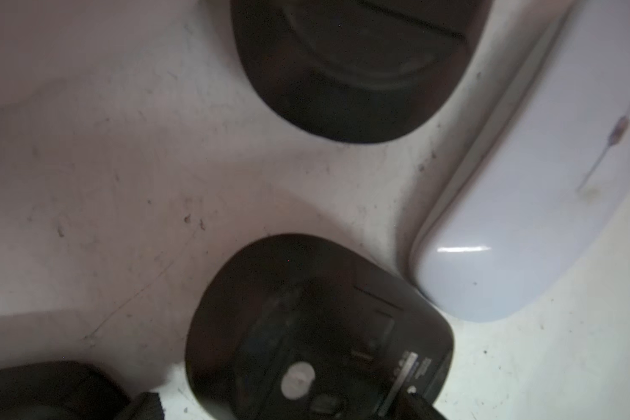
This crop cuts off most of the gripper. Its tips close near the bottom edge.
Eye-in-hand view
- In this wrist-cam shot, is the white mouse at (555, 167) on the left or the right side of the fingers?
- I'm going with right.
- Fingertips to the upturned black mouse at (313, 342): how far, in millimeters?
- The upturned black mouse at (313, 342) is 33 mm away.
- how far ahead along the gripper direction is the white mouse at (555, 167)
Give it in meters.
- I'd say 0.029 m.
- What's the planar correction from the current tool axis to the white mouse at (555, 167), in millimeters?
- The alignment correction needed for the white mouse at (555, 167) in the gripper's frame is 88 mm to the right and 69 mm up.
